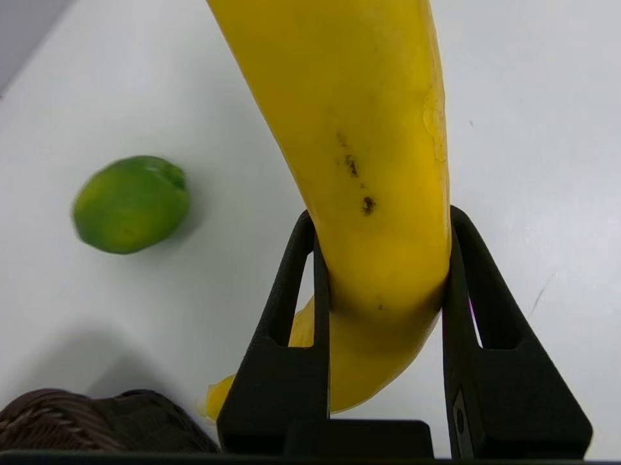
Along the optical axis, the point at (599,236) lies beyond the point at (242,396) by 19.7 cm.
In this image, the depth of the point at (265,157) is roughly 33.4 cm.
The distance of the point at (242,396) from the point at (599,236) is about 29.2 cm.
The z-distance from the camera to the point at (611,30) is 27.1 cm.
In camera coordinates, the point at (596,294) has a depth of 27.7 cm.
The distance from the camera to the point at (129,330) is 37.0 cm.
